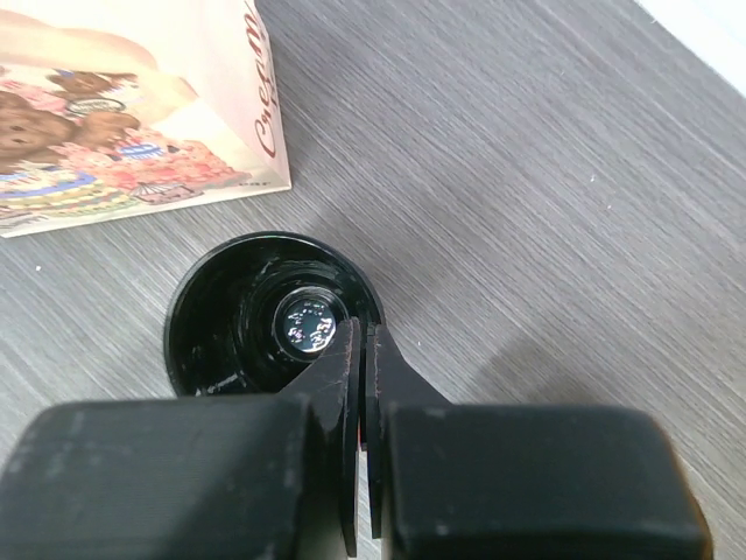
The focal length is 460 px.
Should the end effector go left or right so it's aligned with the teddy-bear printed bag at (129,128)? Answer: The teddy-bear printed bag at (129,128)? left.
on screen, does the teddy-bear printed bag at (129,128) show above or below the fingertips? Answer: In the image, the teddy-bear printed bag at (129,128) is above the fingertips.
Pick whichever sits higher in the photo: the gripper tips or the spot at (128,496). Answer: The gripper tips are higher in the photo.
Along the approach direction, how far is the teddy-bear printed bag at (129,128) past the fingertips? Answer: 8.7 centimeters ahead.
